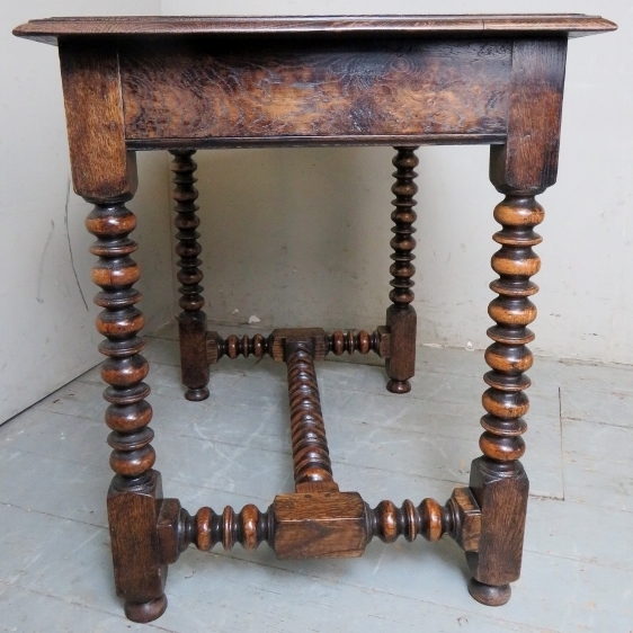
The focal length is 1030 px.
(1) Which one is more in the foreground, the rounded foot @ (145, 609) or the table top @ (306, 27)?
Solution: table top
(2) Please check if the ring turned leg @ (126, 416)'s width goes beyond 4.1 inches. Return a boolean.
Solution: False
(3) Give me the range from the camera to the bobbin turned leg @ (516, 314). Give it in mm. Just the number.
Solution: 1287
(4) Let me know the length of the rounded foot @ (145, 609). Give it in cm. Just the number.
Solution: 5.4
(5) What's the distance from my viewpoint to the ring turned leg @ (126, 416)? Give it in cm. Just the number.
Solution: 129.5
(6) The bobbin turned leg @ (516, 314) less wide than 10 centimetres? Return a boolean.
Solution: True
